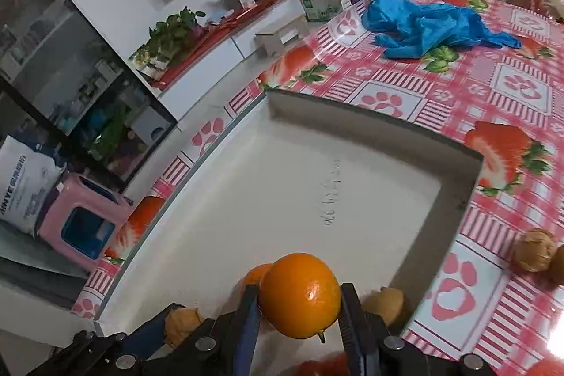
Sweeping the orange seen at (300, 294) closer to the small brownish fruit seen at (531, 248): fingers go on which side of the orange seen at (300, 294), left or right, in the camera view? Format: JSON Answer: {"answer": "left"}
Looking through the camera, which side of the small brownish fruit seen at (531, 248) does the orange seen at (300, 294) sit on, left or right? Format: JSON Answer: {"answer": "left"}
